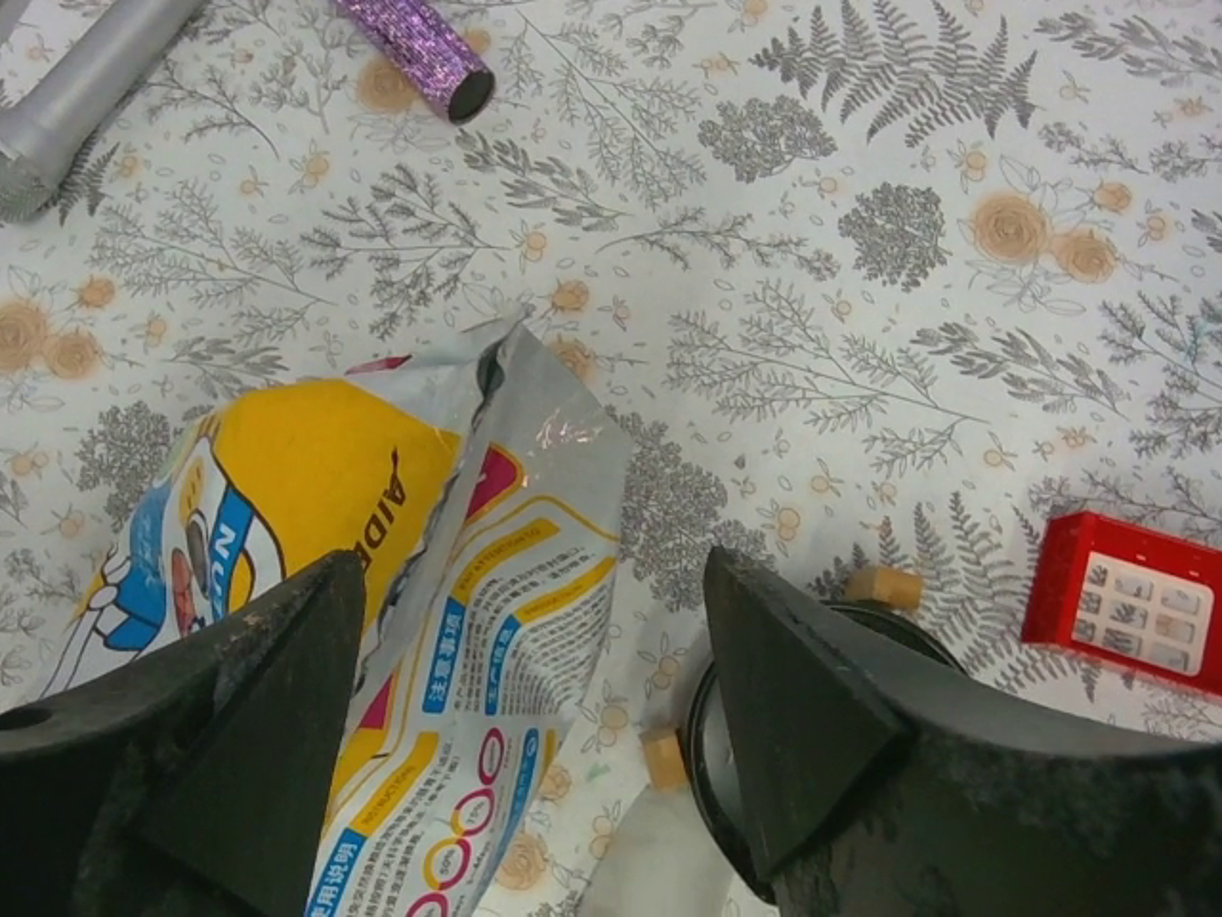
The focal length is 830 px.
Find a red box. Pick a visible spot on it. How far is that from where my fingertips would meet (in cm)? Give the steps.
Where the fingertips would meet: pixel (532, 570), depth: about 14.9 cm
Red box: pixel (1156, 602), depth: about 39.6 cm
Ahead = object depth - fingertip depth = 39.6 - 14.9 = 24.7 cm
Right of the fingertips: about 30.1 cm
Down from the fingertips: about 4.7 cm
Straight-line distance = sqrt(ahead^2 + right^2 + down^2) = sqrt(24.7^2 + 30.1^2 + 4.7^2) = 39.2 cm
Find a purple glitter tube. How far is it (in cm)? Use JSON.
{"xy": [447, 71], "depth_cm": 44.9}
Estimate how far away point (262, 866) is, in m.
0.10
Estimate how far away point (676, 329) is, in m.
0.45
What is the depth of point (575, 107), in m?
0.48
